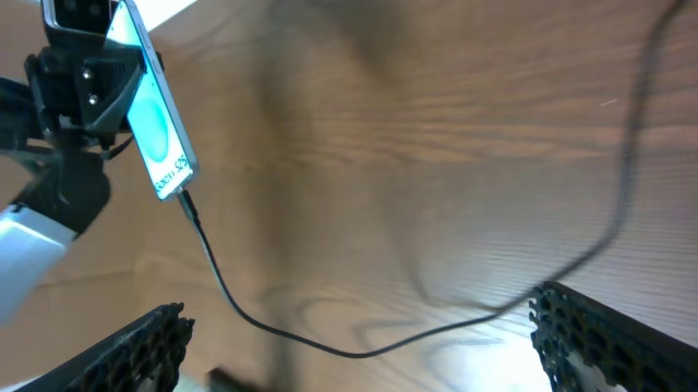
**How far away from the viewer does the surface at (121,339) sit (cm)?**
Roughly 7.5 centimetres.

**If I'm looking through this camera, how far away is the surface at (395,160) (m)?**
Roughly 0.422 metres.

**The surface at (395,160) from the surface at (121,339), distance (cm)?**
Roughly 37.0 centimetres.

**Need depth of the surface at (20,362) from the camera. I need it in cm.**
Roughly 75.3 centimetres.

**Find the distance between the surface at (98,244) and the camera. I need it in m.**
Roughly 0.855 metres.

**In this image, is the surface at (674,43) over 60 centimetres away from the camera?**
No.

